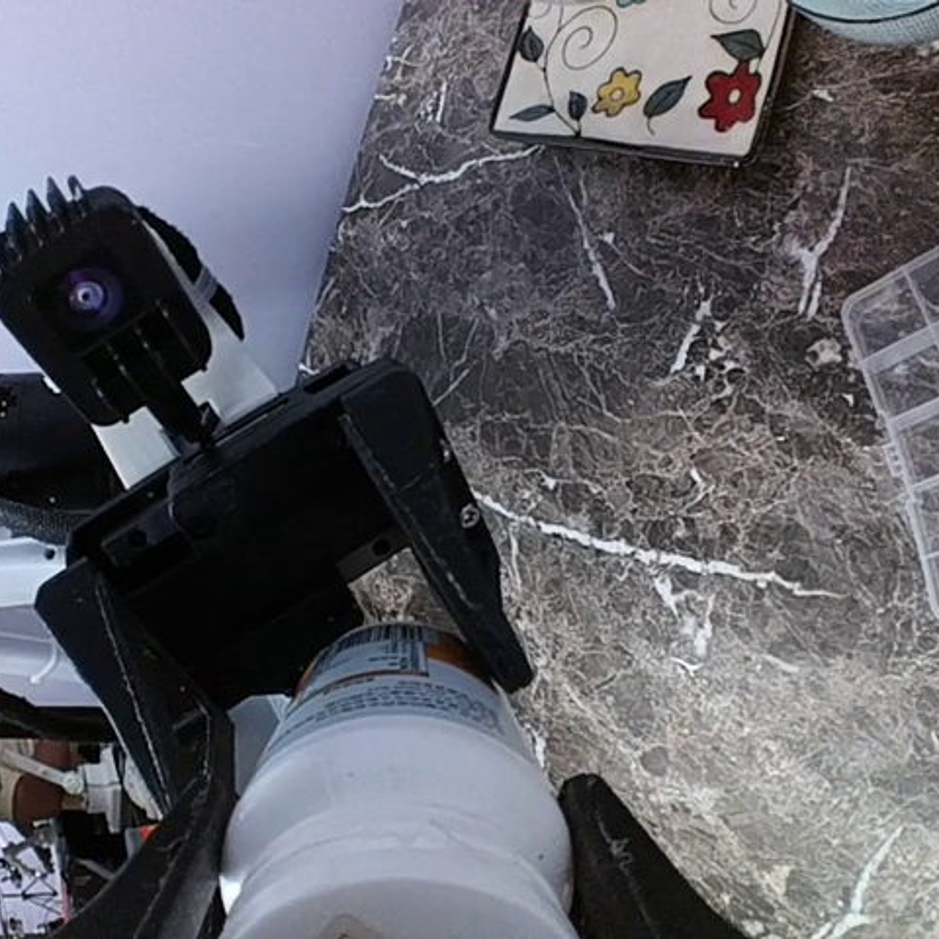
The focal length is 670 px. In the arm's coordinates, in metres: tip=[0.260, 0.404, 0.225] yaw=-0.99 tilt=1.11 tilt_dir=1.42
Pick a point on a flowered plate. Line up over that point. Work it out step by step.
Flowered plate: at (644, 77)
Spot straight below the gripper: (856, 662)
Offset right in the picture ~ -0.053 m
Offset up in the picture ~ 0.299 m
Picture right, in the arm's axes = (cos(yaw), sin(yaw)) = (cos(-0.99), sin(-0.99)) = (0.549, -0.836)
Picture up, in the arm's axes = (-sin(yaw), cos(yaw)) = (0.836, 0.549)
Move = offset right * picture right + offset up * picture up = -0.053 * (0.549, -0.836) + 0.299 * (0.836, 0.549) = (0.221, 0.208) m
Target = tip + move = (0.260, 0.404) + (0.221, 0.208) = (0.481, 0.612) m
Length of the move = sqrt(0.221**2 + 0.208**2) = 0.303 m
Lined up before the move (within 0.02 m)? 0.303 >= 0.02, so no
